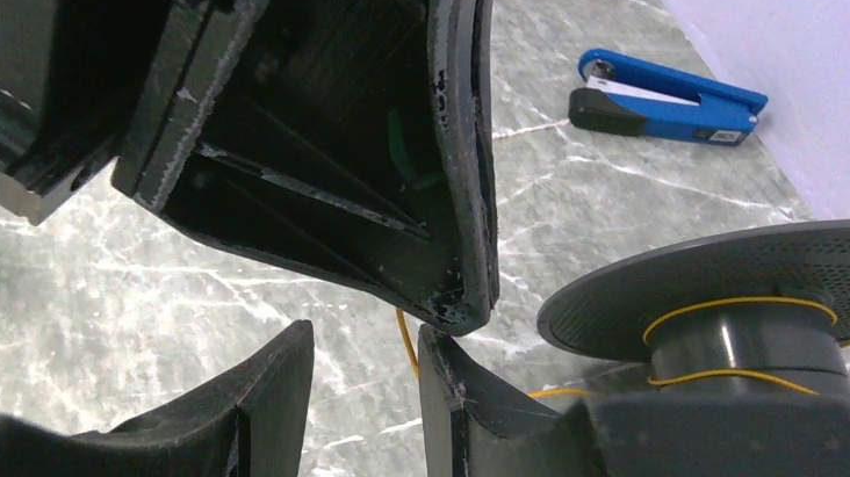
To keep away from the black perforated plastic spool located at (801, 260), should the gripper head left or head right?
Left.
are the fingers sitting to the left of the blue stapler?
Yes.
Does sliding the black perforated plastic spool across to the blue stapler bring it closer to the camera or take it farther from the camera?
Farther.
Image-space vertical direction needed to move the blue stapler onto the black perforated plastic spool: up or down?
Down.
